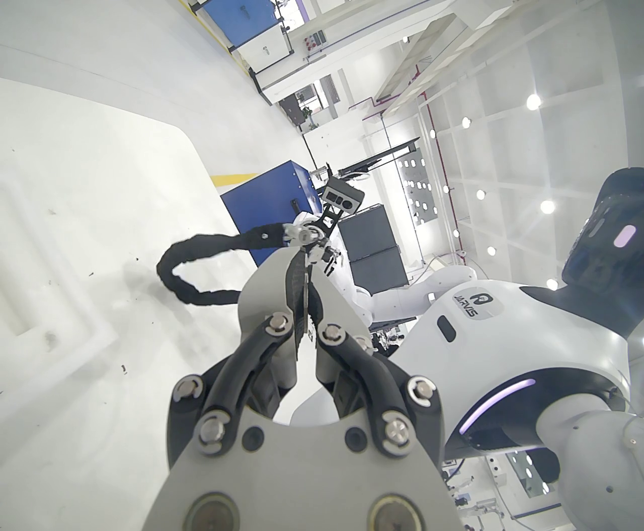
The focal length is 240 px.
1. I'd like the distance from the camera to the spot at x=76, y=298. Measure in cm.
26.0 cm
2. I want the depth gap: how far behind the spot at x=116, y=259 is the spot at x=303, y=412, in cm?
26.6 cm
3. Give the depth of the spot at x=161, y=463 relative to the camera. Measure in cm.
28.2 cm
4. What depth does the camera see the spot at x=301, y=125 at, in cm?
627.5 cm
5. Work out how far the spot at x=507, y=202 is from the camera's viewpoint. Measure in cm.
475.5 cm
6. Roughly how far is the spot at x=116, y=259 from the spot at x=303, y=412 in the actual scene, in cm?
52.8 cm
